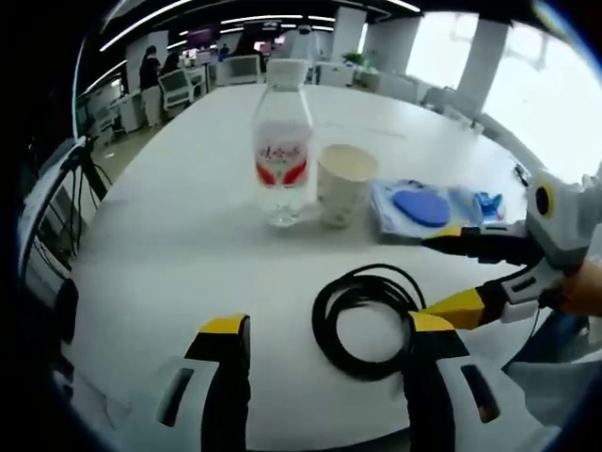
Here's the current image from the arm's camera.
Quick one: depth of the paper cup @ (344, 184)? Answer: 18.1 centimetres.
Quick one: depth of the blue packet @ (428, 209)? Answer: 27.3 centimetres.
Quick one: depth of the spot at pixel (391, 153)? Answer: 39.4 centimetres.
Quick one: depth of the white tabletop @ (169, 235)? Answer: 20.2 centimetres.
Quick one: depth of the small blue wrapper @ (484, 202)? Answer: 30.2 centimetres.
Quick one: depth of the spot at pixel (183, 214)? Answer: 22.6 centimetres.
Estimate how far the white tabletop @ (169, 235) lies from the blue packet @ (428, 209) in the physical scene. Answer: 36.7 centimetres.
